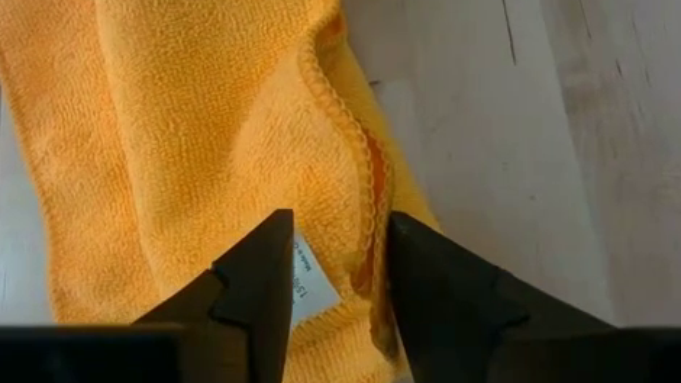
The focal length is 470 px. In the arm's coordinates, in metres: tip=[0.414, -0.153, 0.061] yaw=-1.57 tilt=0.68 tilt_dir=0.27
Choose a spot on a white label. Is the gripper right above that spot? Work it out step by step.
White label: pixel (319, 292)
Spot straight below the gripper: (341, 231)
Offset right in the picture ≈ -0.007 m
Offset up in the picture ≈ -0.014 m
Picture right, in the arm's axes = (cos(yaw), sin(yaw)) = (cos(-1.57), sin(-1.57)) = (0.001, -1.000)
Picture up, in the arm's axes = (-sin(yaw), cos(yaw)) = (1.000, 0.001)
Move = offset right · picture right + offset up · picture up = -0.007 · (0.001, -1.000) + (-0.014) · (1.000, 0.001) = (-0.014, 0.007) m
Target = tip + move = (0.414, -0.153) + (-0.014, 0.007) = (0.400, -0.146) m
Distance to move = √((-0.014)² + 0.007²) = 0.016 m
Lined up (within 0.02 m)? 0.016 < 0.02, so yes
